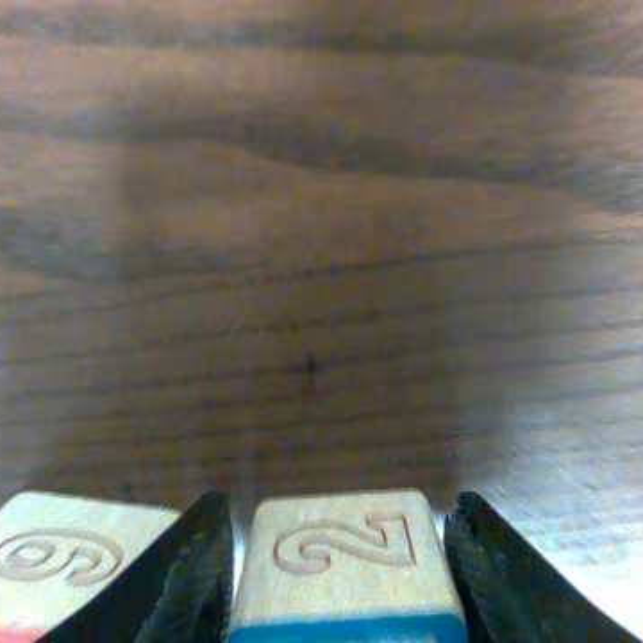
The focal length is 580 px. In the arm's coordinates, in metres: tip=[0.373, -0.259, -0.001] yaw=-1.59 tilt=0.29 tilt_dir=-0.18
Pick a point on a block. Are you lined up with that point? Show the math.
Block: at (343, 581)
Spot straight below the gripper: (329, 527)
Error right in the image ~ 0.002 m
Error up in the image ~ 0.005 m (as if seen from straight overhead; perspective puts the point's pixel below the landing spot)
Image right, in the arm's axes = (cos(yaw), sin(yaw)) = (cos(-1.59), sin(-1.59)) = (-0.019, -1.000)
Image up, in the arm's axes = (-sin(yaw), cos(yaw)) = (1.000, -0.019)
Move = error right * image right + error up * image up = 0.002 * (-0.019, -1.000) + 0.005 * (1.000, -0.019) = (0.005, -0.002) m
Goal = tip + move = (0.373, -0.259) + (0.005, -0.002) = (0.378, -0.261) m
Length of the move = sqrt(0.005**2 + (-0.002)**2) = 0.005 m
Lined up (within 0.02 m)? 0.005 < 0.02, so yes
